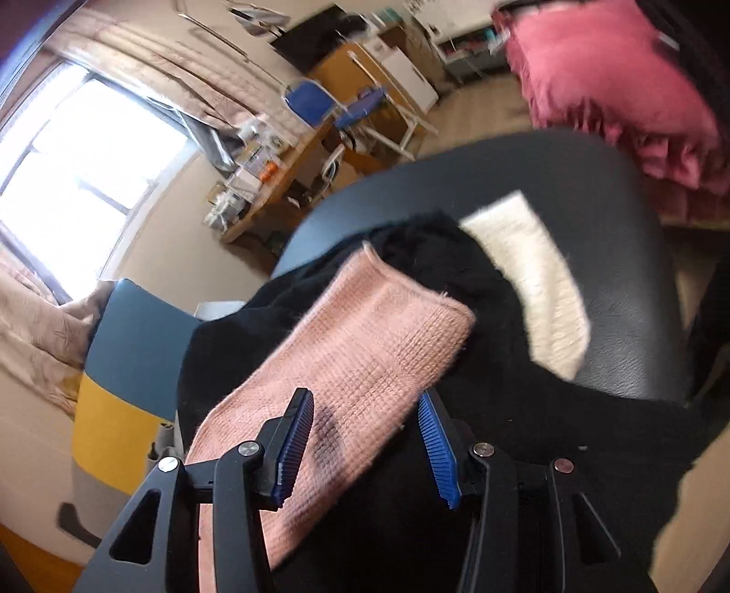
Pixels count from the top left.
Point column 445, row 94 sits 160.3 cm from the camera.
In this image, the depth of point column 194, row 203 is roughly 106.2 cm.
Depth comparison of point column 587, row 309 and point column 223, row 150: the farther is point column 223, row 150.
The camera is separated from point column 236, row 146 by 103.8 cm.
